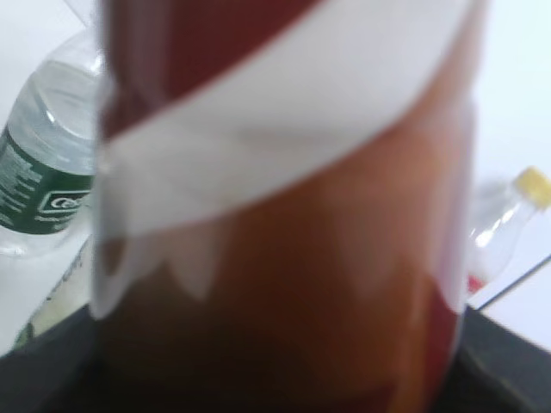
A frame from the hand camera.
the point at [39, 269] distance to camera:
260 mm
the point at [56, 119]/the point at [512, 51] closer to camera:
the point at [56, 119]
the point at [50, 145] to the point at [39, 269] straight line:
90 mm
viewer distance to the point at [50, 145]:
214 mm
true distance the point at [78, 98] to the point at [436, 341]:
209 mm
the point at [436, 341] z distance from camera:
74 mm
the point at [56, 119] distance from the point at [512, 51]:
363 mm
